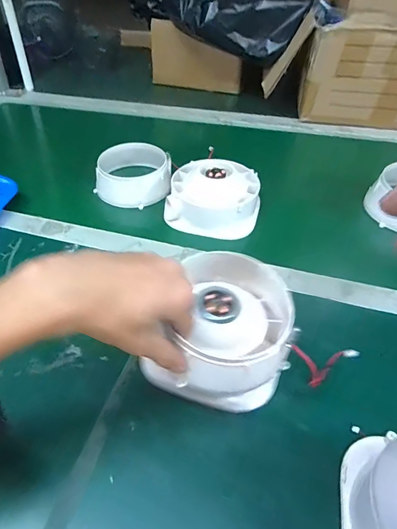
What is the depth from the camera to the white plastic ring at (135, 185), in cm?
63.6
